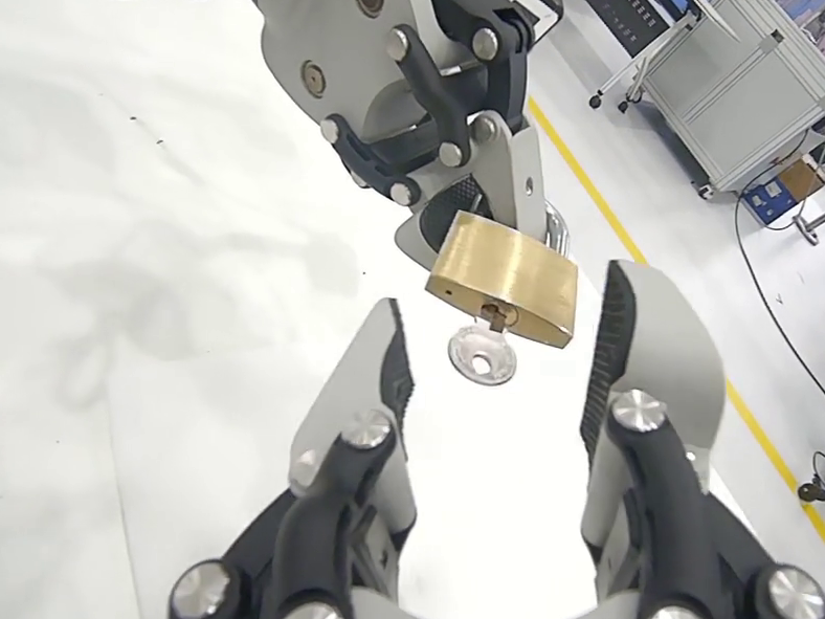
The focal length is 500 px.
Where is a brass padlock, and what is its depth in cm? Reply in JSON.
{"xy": [502, 283], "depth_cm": 14.7}
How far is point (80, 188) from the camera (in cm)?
28.9
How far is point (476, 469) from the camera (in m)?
0.341
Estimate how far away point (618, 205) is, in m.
2.374
